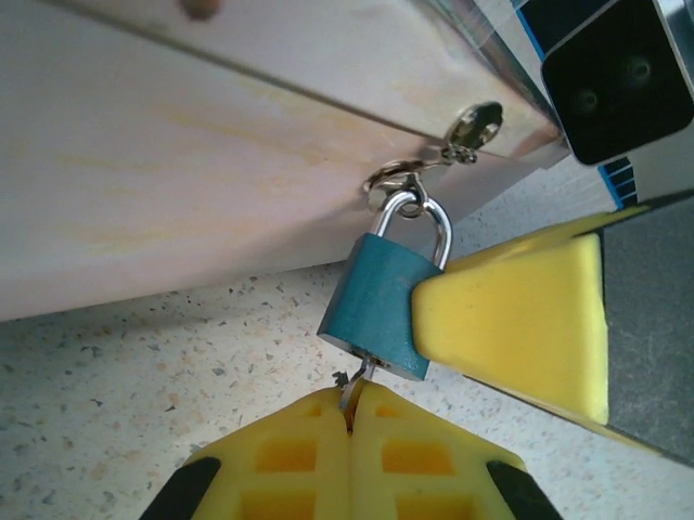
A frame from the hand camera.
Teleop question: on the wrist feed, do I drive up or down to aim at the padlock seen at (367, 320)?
up
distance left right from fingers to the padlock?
0.1 in to the right
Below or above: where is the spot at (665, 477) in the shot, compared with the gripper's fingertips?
below
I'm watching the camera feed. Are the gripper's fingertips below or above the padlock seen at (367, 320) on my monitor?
below
